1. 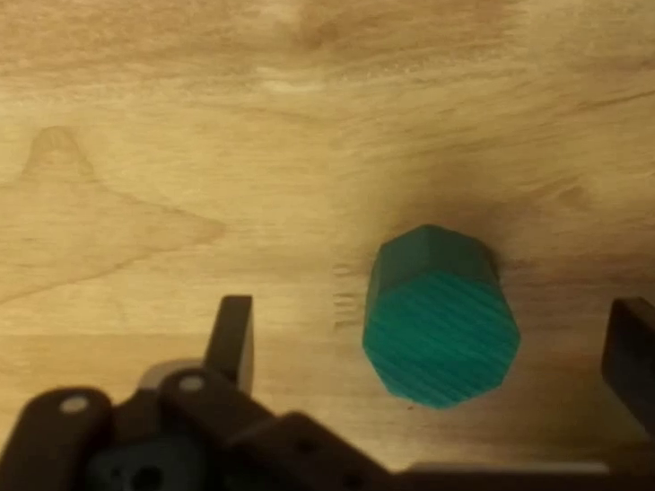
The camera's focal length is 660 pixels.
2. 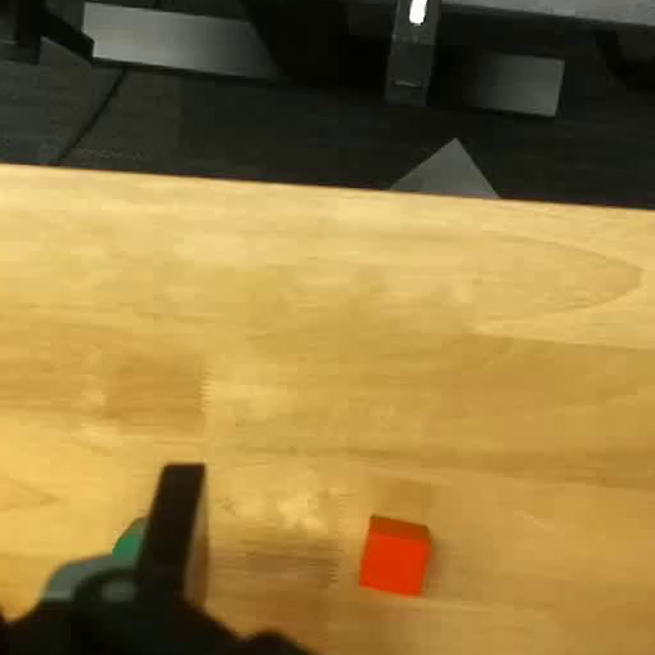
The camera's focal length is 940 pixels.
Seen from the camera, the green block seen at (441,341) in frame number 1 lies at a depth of 16.6 centimetres.
